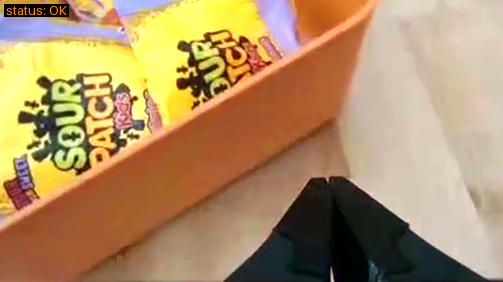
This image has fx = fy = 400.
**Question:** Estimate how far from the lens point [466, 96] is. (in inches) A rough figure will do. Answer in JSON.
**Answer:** {"estimate_in": 7}

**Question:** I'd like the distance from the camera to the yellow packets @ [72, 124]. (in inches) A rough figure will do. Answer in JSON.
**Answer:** {"estimate_in": 6}

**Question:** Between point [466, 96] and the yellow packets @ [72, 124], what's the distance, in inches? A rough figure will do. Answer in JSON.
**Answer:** {"estimate_in": 7}

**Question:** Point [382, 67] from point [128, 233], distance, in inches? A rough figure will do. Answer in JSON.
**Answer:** {"estimate_in": 6}

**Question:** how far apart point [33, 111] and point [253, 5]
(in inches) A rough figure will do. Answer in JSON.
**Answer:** {"estimate_in": 4}

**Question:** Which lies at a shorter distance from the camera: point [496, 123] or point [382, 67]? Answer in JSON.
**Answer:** {"estimate": "point [496, 123]"}

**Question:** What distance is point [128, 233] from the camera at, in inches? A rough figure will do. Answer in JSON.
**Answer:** {"estimate_in": 7}

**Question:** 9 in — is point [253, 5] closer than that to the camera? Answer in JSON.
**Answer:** {"estimate": true}

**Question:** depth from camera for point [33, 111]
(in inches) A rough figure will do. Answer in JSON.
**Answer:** {"estimate_in": 6}

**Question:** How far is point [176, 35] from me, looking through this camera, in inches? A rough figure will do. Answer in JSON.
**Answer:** {"estimate_in": 6}

